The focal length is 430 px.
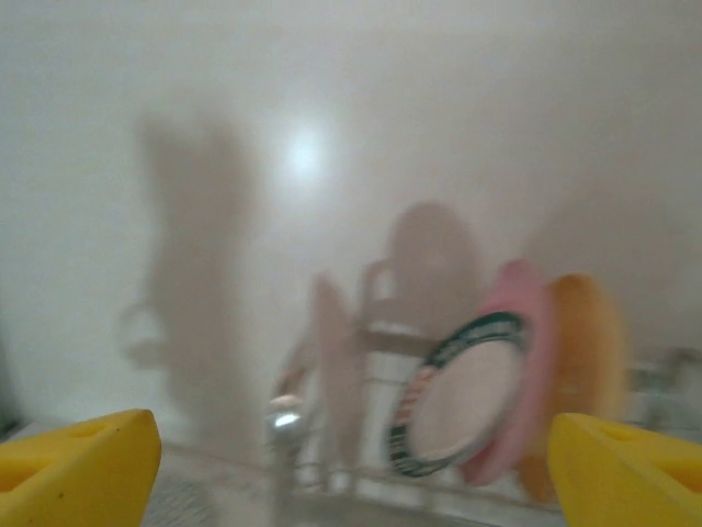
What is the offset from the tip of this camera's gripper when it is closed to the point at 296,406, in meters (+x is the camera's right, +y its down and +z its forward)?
(-0.043, 0.074, 0.247)

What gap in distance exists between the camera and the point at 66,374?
79.1cm

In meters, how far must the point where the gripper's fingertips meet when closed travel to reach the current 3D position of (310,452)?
0.28

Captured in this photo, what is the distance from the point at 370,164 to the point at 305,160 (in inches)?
3.24

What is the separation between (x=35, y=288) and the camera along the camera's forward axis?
2.402ft

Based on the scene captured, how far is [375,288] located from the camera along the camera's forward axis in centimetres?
58.3

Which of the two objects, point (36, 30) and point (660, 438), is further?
point (36, 30)

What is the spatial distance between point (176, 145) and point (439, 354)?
1.412 feet

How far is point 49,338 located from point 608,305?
865 mm

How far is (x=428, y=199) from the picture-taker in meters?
0.52

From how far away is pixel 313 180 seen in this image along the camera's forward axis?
0.55 meters

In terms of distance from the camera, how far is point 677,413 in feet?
1.47

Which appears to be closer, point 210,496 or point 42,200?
point 42,200

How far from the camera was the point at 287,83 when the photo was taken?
51.0 cm

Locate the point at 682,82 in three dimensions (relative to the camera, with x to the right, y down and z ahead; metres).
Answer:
(0.335, -0.186, 0.432)

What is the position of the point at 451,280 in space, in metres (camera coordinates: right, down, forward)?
(0.130, 0.017, 0.556)

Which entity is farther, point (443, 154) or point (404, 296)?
point (404, 296)

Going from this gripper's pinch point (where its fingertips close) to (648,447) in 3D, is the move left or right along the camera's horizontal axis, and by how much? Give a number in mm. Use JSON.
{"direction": "right", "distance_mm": 50}

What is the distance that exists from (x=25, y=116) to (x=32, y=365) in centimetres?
46.2

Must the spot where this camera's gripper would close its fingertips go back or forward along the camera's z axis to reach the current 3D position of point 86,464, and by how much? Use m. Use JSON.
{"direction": "back", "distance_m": 0.023}

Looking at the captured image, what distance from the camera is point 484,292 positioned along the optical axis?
1.814ft

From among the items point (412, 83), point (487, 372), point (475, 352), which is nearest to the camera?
point (487, 372)

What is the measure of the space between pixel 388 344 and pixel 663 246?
335 millimetres

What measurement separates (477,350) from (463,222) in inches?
6.67

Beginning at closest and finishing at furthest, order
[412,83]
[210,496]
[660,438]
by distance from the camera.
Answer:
[660,438]
[412,83]
[210,496]

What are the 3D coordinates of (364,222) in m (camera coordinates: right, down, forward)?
(0.018, -0.057, 0.552)

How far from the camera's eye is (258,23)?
1.620ft
